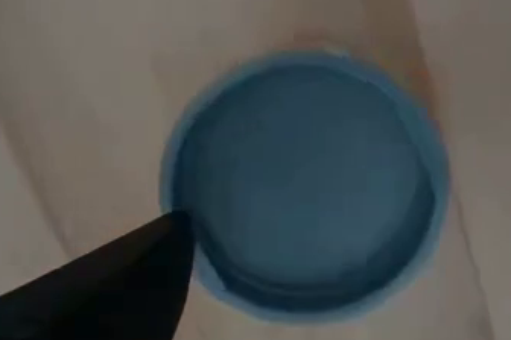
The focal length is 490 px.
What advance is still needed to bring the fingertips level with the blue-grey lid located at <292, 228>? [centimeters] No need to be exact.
4

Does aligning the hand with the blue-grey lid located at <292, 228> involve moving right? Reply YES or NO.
NO.

